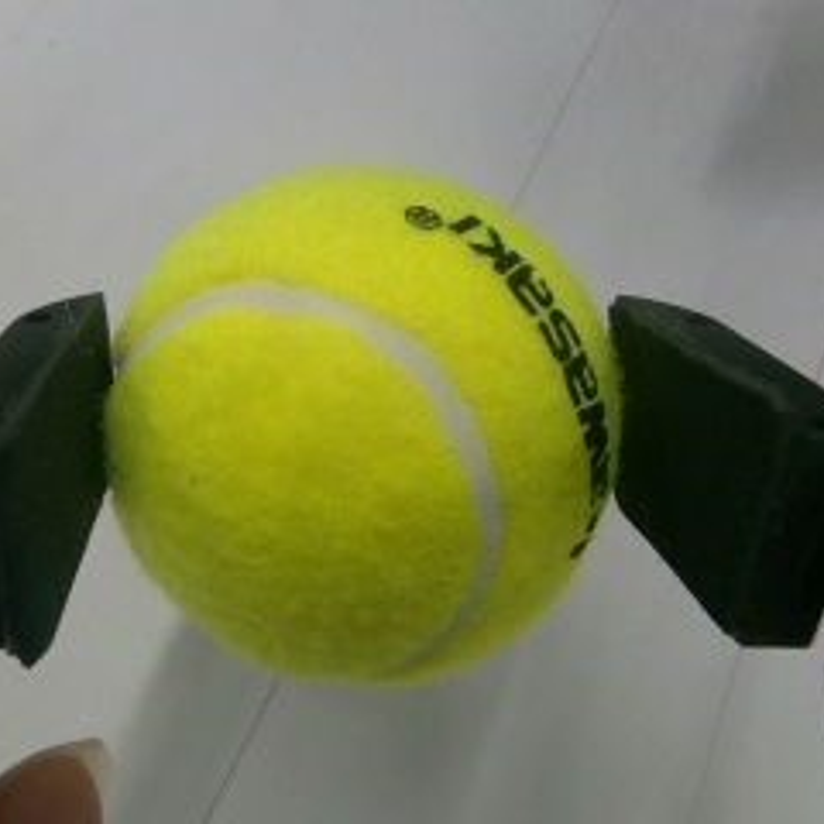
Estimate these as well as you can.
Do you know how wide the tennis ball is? 6.5 centimeters.
